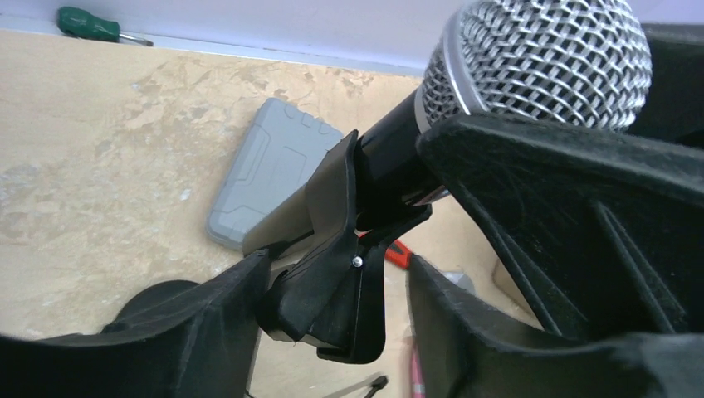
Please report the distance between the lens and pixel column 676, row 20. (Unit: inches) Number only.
27.3
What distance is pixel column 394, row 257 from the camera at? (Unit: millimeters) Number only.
496
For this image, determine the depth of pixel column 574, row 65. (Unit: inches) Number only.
3.0
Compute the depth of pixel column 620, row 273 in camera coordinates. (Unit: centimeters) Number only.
7.6
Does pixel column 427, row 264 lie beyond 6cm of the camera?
yes
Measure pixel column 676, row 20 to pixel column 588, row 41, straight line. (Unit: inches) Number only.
35.5
